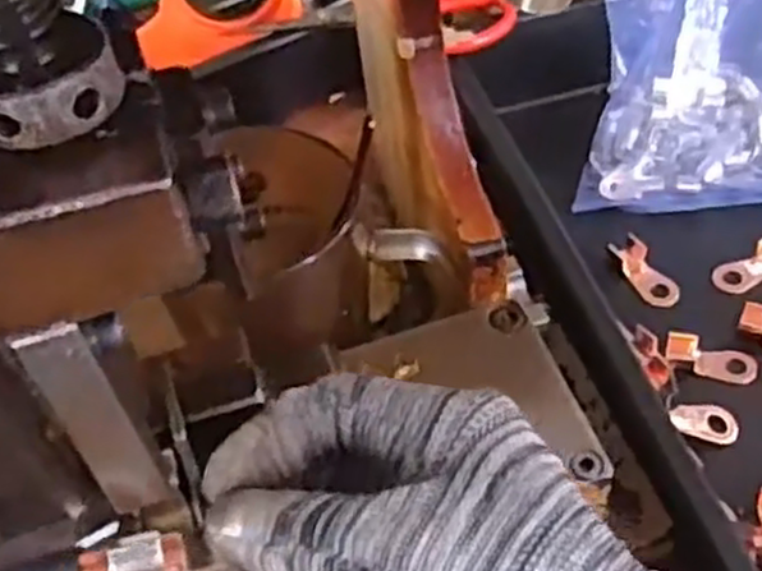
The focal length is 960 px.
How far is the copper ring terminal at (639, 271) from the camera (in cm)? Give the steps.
Opposite edges: (622, 245), (671, 307)
Physical size: about 4.0 cm
Size in pixels = sqrt((671 - 622)^2 + (307 - 245)^2) = 79 px
Distance = focal length * physical size / size in pixels = 960 * 4.0 / 79 = 48.6 cm
